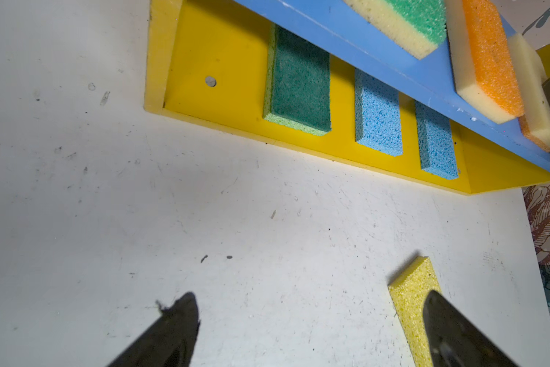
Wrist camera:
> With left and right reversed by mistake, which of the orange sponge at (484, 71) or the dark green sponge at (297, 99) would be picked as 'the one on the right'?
the dark green sponge
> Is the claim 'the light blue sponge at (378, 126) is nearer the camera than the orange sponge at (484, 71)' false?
yes
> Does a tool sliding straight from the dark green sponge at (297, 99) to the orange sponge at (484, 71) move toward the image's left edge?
no
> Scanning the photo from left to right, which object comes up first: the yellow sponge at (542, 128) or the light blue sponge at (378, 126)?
the light blue sponge
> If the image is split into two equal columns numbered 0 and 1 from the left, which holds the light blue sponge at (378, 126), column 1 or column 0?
column 1
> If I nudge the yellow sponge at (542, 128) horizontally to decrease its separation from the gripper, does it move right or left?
left
